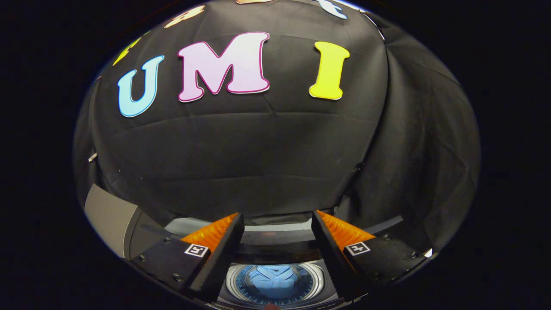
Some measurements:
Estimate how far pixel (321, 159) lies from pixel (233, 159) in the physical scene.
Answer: About 0.389 m, straight-line.
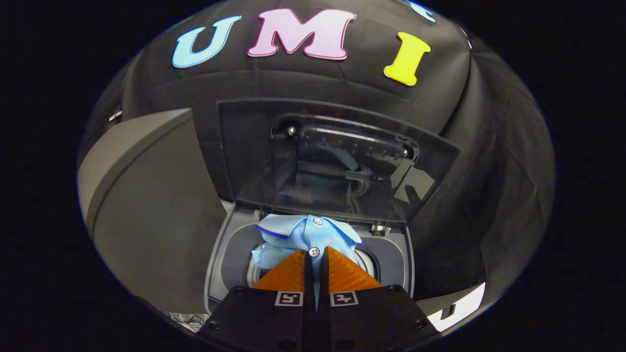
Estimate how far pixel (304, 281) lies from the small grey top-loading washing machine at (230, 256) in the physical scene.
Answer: About 0.228 m, straight-line.
